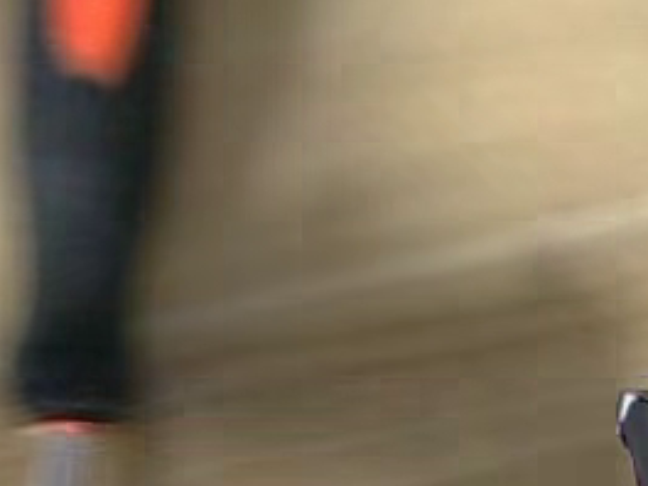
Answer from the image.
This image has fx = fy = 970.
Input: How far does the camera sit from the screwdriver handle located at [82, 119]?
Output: 12.8cm
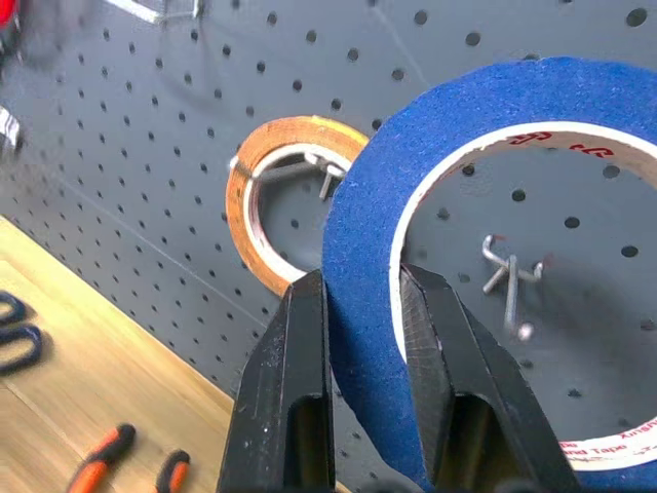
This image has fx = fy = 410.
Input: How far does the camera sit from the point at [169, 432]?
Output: 31.7cm
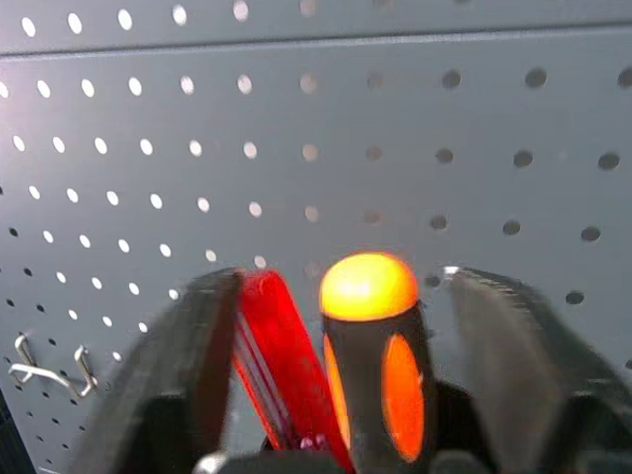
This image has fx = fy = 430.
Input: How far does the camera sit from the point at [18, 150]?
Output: 22.1cm
